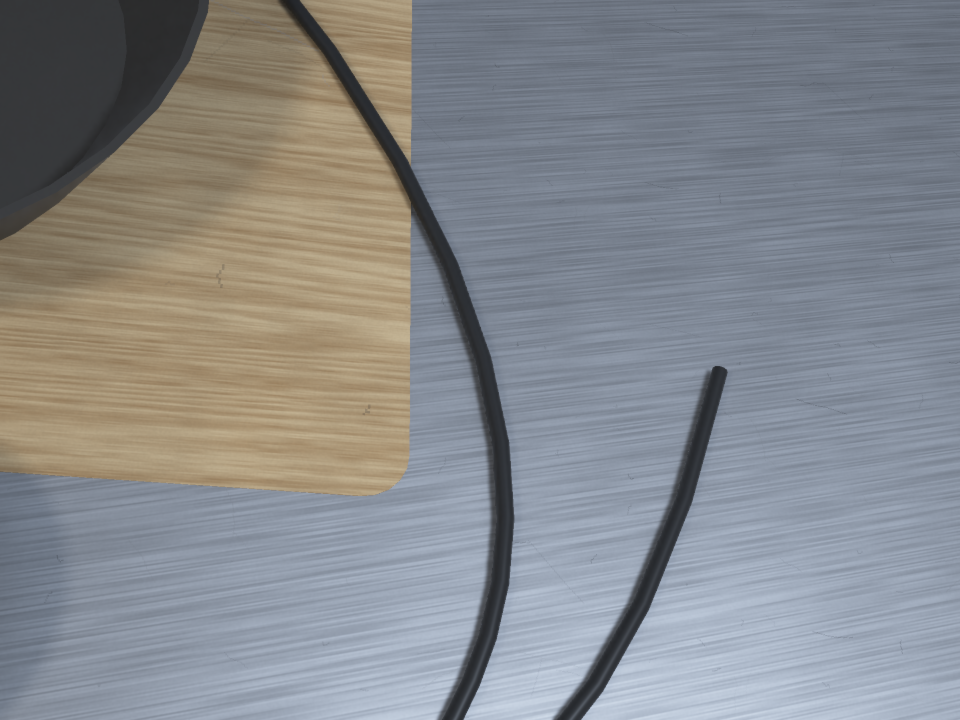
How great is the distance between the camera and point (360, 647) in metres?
0.359

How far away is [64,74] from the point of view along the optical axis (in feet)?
1.422

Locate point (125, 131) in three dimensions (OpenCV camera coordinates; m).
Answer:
(-0.101, -0.065, 0.376)

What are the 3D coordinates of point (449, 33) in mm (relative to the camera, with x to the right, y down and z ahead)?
(-11, -120, 485)

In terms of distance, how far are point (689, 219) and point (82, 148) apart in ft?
0.672

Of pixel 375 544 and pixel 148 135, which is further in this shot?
pixel 148 135

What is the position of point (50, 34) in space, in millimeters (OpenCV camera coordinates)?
(-143, -109, 441)

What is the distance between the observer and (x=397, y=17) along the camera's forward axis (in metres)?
0.484

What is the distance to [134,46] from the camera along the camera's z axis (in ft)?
1.442

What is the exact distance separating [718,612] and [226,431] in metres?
0.153

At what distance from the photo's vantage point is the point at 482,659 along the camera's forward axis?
359mm

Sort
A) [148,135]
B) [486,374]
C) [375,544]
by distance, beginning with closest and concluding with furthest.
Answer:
[375,544] → [486,374] → [148,135]

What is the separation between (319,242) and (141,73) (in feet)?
0.256

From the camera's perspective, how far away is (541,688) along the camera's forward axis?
36.4cm

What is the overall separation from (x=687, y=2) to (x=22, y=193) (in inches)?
10.46

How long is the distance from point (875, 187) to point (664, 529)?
0.577ft

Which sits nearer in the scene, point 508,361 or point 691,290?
point 508,361

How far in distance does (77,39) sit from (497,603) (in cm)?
23.6

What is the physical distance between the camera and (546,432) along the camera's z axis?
16.00 inches

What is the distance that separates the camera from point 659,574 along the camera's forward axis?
1.259 ft

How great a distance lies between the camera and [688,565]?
393 mm

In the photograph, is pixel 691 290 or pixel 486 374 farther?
pixel 691 290

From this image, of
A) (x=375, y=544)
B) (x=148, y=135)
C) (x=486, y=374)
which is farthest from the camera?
(x=148, y=135)
